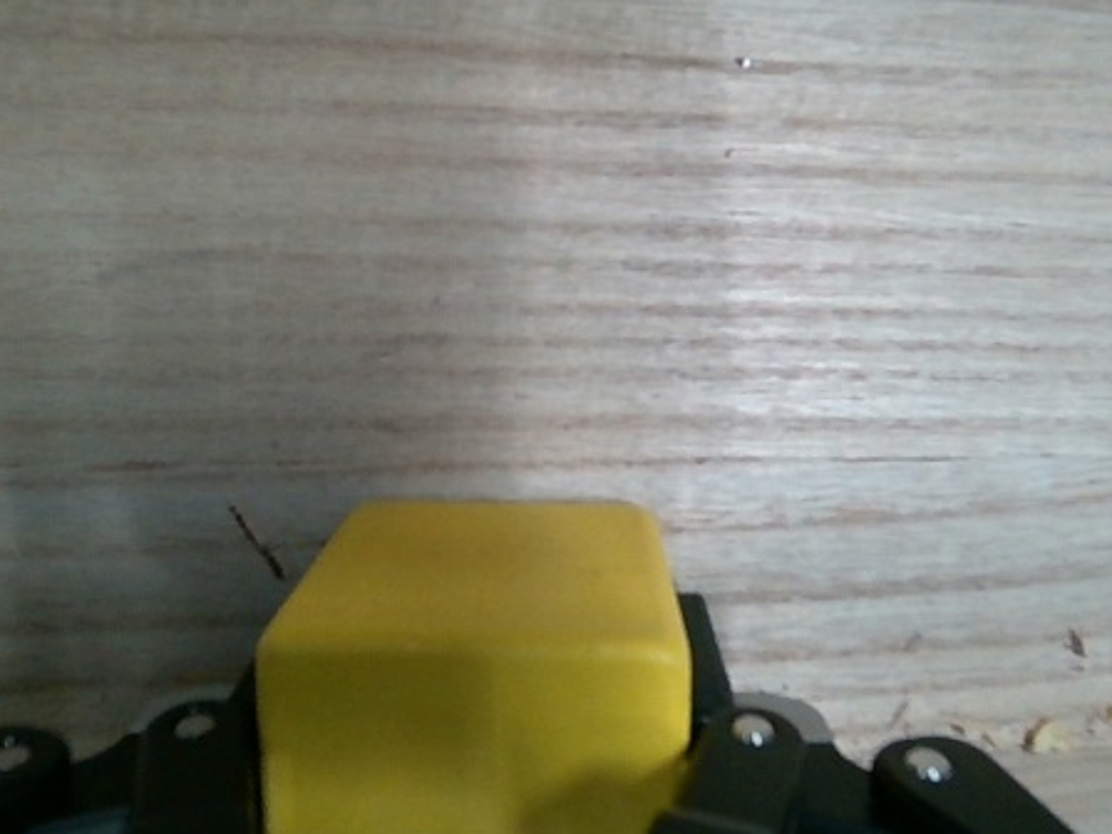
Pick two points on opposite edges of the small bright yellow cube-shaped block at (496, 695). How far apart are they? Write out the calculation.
Real size ≈ 4.9 cm
Opposite edges: (259, 695), (688, 695)
Apparent size = 688 − 259 = 429 px
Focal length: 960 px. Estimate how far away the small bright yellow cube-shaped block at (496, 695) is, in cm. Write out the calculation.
Distance = focal length × real size ÷ apparent size = 960 × 4.9 ÷ 429 = 11.0 cm
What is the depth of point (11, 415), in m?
0.148
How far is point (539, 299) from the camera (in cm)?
15.3
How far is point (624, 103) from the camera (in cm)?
15.0
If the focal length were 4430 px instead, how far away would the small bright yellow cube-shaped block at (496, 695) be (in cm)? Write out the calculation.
Distance = focal length × real size ÷ apparent size = 4430 × 4.9 ÷ 429 = 50.6 cm
